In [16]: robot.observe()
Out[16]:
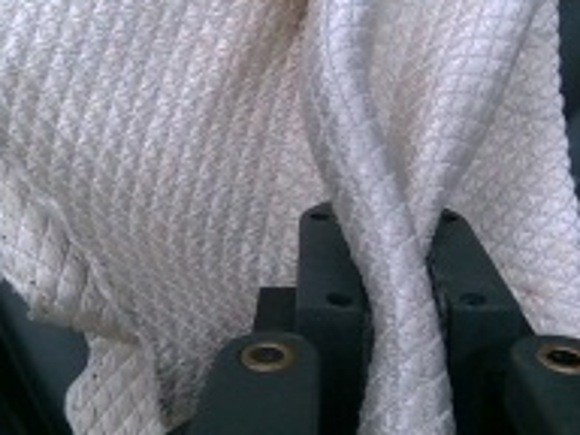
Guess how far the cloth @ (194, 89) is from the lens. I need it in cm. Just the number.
13.4
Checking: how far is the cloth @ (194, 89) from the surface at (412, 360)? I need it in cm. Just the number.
7.7
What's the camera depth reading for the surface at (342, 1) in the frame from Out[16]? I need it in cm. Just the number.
10.7
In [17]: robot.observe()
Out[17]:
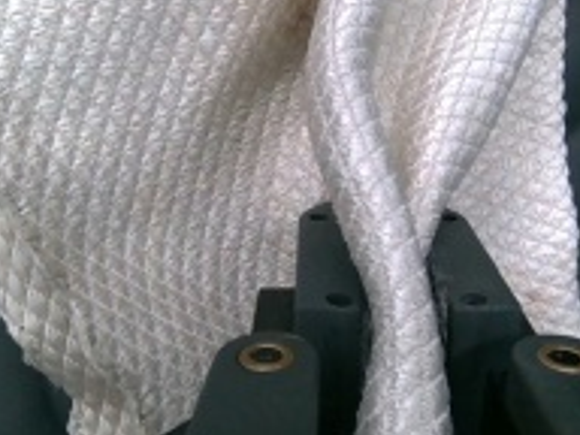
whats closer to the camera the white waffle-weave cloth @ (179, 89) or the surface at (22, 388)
white waffle-weave cloth @ (179, 89)
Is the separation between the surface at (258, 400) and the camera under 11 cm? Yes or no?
Yes.
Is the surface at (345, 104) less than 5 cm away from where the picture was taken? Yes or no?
No.
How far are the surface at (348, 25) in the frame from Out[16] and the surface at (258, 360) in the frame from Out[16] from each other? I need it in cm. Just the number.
5.7
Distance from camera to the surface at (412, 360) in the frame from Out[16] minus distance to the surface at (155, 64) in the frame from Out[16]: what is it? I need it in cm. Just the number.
-5.0
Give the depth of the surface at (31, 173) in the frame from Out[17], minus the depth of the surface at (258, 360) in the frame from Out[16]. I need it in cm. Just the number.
2.7
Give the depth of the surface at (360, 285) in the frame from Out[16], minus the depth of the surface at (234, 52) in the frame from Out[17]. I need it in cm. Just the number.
-2.7
